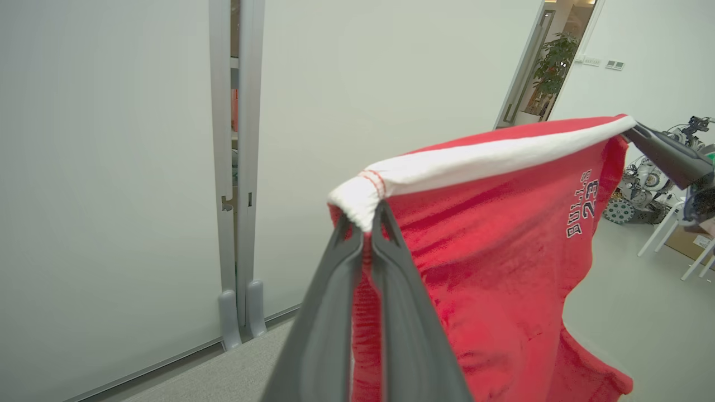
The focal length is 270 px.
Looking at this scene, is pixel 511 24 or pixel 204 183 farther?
pixel 511 24

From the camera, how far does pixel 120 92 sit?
1.226 feet

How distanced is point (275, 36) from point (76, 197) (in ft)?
1.343

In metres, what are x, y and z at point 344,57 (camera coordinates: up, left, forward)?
(0.281, 0.027, 0.569)

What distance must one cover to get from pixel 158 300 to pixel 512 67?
4.148 ft

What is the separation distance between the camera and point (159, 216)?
486 mm

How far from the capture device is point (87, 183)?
0.398 m

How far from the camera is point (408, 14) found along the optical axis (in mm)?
611

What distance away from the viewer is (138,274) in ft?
1.673

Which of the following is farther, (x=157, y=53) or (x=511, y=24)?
(x=511, y=24)

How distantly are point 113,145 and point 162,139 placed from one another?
6.5 centimetres

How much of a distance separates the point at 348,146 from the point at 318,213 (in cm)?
19.7

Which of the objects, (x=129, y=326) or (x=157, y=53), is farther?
(x=129, y=326)

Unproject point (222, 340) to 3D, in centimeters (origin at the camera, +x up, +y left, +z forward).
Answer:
(-41.2, 37.0, 72.6)

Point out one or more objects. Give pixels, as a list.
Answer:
- red shorts (491,262)

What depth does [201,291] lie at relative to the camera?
618 millimetres

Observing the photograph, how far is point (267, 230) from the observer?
25.85 inches

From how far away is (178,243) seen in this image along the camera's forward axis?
1.750 ft
